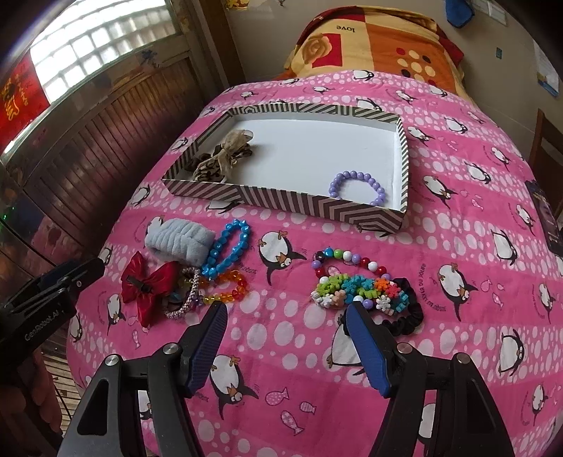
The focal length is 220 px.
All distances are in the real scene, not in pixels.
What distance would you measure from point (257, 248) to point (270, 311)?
71 mm

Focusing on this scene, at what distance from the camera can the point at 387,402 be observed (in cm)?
13.0

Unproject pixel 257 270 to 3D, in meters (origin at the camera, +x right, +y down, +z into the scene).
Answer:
(-0.026, 0.022, 0.215)

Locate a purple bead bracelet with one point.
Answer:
[356, 182]

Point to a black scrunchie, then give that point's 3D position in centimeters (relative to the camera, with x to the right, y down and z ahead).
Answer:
[409,319], at (10.8, 6.0, 15.6)

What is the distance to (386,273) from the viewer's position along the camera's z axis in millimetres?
189

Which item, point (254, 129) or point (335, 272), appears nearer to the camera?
point (335, 272)

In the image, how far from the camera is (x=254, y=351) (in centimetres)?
17.5

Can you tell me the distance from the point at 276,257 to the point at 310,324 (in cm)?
7.5

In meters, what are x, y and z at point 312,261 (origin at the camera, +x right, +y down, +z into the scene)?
(0.028, 0.012, 0.210)

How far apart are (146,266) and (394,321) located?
11.39 inches

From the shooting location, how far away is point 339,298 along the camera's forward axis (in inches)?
6.83

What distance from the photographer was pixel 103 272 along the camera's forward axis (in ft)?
0.48

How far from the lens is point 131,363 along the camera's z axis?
0.206 feet

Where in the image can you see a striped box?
[282, 204]

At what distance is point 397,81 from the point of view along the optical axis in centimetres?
34.0

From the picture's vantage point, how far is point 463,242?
0.609 feet

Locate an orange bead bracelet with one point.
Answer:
(228, 285)

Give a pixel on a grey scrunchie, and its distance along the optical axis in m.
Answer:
(179, 242), 0.211 m

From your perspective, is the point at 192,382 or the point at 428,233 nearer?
the point at 192,382

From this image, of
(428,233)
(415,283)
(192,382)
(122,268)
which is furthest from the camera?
(122,268)

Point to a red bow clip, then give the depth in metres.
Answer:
(148, 285), 0.205 metres

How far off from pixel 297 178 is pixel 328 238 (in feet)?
0.33
